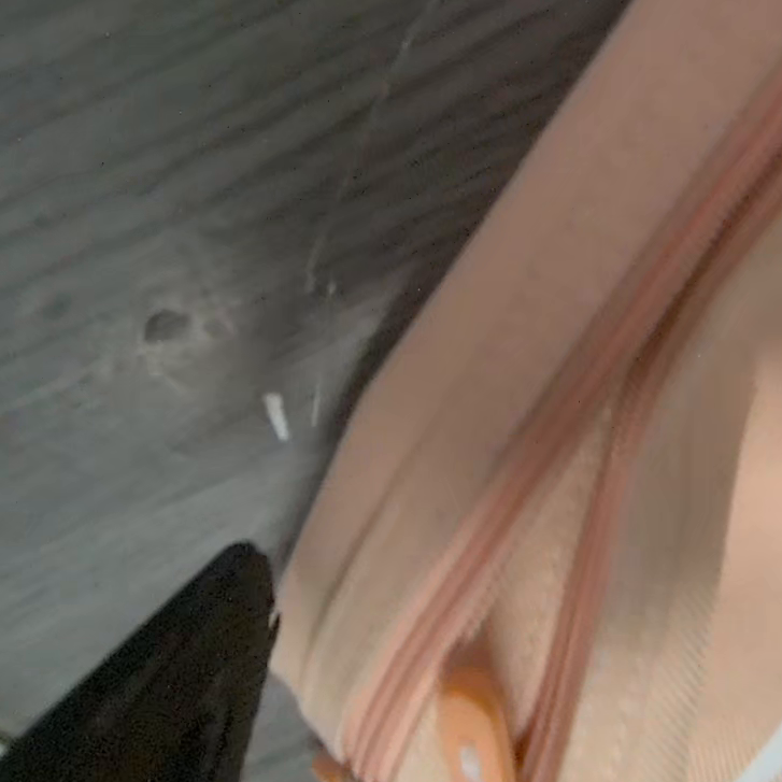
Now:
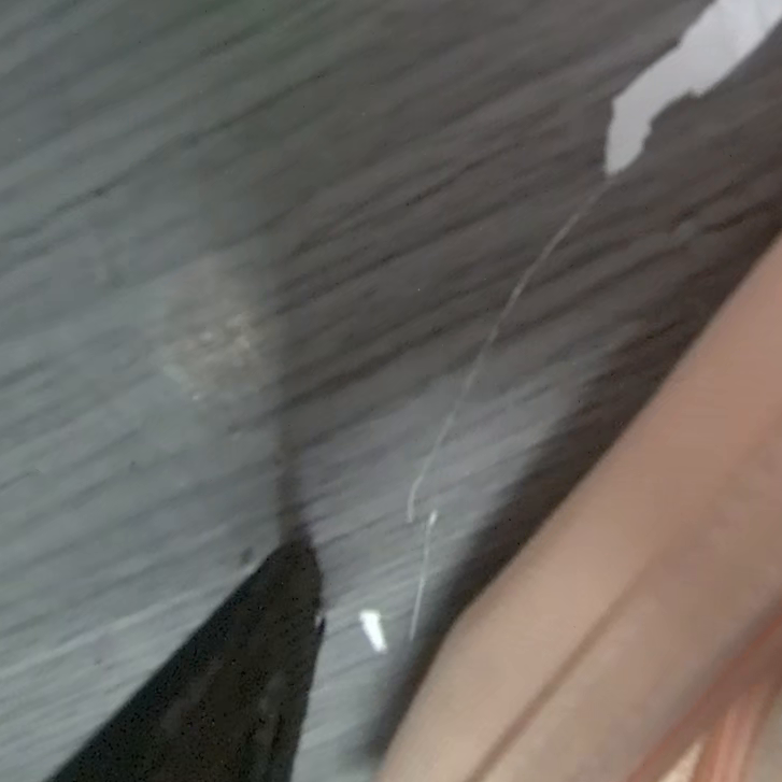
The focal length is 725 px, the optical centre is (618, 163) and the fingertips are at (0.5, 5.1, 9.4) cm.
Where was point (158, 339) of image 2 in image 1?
[67, 76]
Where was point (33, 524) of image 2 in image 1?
out of view
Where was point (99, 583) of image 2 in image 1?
[0, 352]
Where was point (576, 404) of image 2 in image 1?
[463, 171]
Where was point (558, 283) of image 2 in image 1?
[444, 39]
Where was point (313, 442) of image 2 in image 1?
[215, 200]
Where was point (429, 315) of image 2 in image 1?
[324, 67]
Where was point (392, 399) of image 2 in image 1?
[290, 155]
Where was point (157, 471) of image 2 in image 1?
[59, 228]
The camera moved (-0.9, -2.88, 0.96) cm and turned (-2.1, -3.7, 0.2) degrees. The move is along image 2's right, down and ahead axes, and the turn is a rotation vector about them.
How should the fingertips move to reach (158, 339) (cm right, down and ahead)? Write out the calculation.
Same point in image 1: (67, 76)
Lens distortion: small
With the camera's turn undone = (67, 76) rotated by (2.1, 3.7, -0.2) degrees = (135, 55)
Parallax in y = 55 - 339 = -284 px
Pixels from centre = 55 - 163 = -108 px
Depth = (focal length * move down - pixels from centre * move ahead) / parallax = (725 * (-2.88) - (-108) * 0.96) / (-284) = (-2088 - (-103.68)) / (-284) = -1984.32 / (-284) = 7.0 cm
Right of the camera = (x - centre x) * depth / focal length = (158 - 618) * 7.0 / 725 = -4.4 cm
Down from the camera = (y - centre y) * depth / focal length = (339 - 163) * 7.0 / 725 = 1.7 cm
From the fingertips = (right, down, depth) - fingertips = (-4.4, 1.7, 7.0) - (0.5, 5.1, 9.4) = (-4.9, -3.4, -2.4) cm
Between the fingers? no
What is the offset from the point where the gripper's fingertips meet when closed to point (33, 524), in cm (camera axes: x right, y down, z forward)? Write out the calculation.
Same point in image 1: out of view, so can't triangulate
Estimated depth ≈ 8.4 cm
Right of the camera ≈ -6.8 cm
Down from the camera ≈ 3.9 cm
From the fingertips = (right, down, depth) - fingertips = (-6.8, 3.9, 8.4) - (0.5, 5.1, 9.4) = (-7.3, -1.2, -1.0) cm
Between the fingers? no
